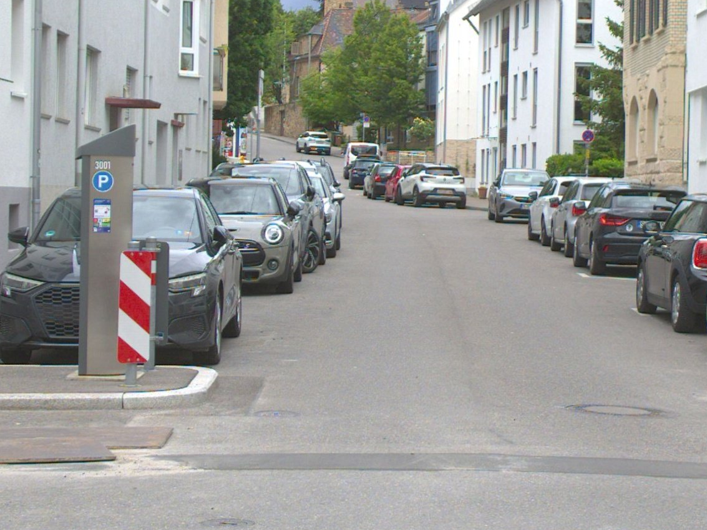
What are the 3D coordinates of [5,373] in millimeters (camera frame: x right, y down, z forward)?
(-2511, 779, 15438)

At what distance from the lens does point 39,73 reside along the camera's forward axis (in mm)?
28243

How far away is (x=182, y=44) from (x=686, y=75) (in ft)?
43.1

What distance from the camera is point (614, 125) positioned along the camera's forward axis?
2879 inches

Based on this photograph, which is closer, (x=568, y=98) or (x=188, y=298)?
(x=188, y=298)

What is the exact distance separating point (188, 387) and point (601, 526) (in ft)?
18.2

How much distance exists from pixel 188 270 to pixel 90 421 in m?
1.39

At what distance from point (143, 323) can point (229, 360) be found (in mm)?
2870

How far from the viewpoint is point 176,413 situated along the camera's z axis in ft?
45.6

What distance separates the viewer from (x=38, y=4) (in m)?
28.2

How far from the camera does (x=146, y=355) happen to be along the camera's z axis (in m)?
14.4

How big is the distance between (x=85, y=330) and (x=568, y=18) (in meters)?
62.6

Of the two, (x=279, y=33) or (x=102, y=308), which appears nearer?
(x=102, y=308)

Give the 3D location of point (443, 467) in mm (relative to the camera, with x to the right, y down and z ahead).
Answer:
(472, 1059, 11252)

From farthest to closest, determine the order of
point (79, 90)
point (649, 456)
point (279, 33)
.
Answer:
1. point (279, 33)
2. point (79, 90)
3. point (649, 456)

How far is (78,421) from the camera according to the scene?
13576mm

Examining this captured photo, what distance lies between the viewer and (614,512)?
9.94 m

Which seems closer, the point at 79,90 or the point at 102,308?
the point at 102,308

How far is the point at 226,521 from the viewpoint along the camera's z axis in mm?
9270

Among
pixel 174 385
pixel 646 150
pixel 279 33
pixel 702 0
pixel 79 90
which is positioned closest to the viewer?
pixel 174 385

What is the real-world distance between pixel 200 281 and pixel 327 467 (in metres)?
5.87

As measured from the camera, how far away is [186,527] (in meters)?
9.10

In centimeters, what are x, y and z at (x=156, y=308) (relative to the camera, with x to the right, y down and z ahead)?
(-133, 29, 1439)
